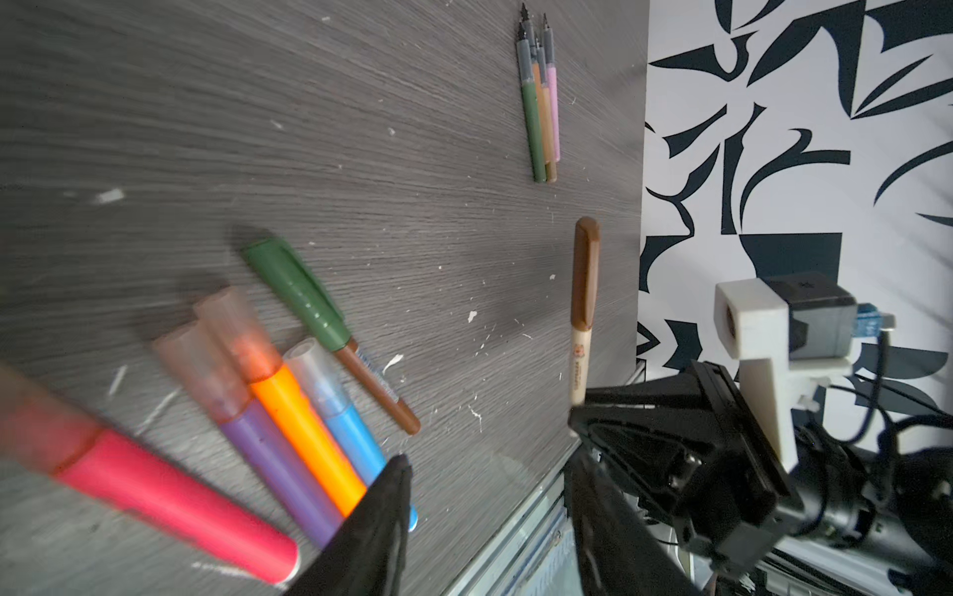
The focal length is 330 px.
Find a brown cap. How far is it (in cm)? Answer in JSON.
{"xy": [587, 226], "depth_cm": 16.7}
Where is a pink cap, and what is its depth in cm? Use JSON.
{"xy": [196, 361], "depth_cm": 12.0}
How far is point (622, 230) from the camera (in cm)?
55.5
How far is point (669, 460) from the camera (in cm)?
19.8
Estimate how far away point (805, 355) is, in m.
0.15
